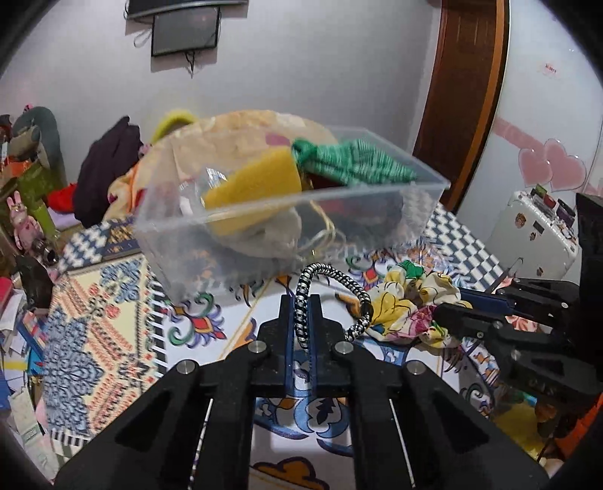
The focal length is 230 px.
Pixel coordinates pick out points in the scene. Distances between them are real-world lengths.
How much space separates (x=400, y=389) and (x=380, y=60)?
2.112m

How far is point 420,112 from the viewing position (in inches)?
71.99

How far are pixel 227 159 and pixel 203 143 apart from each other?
0.117 feet

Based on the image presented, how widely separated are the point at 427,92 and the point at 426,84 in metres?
0.089

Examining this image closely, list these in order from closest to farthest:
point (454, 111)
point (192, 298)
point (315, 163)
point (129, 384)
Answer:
point (129, 384)
point (192, 298)
point (315, 163)
point (454, 111)

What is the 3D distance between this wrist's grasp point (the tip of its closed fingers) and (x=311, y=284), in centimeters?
5.2

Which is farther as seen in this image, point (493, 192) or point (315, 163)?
point (493, 192)

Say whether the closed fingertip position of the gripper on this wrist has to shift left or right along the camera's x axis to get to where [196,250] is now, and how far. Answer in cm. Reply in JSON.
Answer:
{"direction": "left", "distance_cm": 6.4}

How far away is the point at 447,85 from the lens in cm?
142.4

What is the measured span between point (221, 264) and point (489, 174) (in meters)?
1.432

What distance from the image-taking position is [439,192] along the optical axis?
0.184 metres

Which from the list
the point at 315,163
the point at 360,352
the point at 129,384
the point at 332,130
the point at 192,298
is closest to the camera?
the point at 360,352

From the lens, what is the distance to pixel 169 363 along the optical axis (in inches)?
4.76

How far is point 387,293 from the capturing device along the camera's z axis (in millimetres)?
155

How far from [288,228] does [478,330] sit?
0.143 meters

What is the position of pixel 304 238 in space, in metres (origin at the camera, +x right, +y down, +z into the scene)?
(0.002, -0.003, 0.164)

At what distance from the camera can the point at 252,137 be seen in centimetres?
24.4

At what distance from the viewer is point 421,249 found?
22.6 centimetres

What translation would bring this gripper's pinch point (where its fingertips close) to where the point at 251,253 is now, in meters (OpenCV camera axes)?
(-0.033, -0.028, 0.023)

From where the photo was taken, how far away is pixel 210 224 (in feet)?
0.399

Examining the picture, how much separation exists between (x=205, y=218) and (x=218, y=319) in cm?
7.7

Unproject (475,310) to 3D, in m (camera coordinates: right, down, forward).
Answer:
(0.114, 0.045, 0.117)

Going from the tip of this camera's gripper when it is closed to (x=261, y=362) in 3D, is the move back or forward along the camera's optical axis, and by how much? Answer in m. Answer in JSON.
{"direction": "back", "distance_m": 0.055}

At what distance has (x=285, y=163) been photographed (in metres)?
0.140

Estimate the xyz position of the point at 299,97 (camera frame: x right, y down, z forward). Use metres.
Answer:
(-0.021, -1.027, 1.401)

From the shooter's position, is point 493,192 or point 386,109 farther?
point 386,109
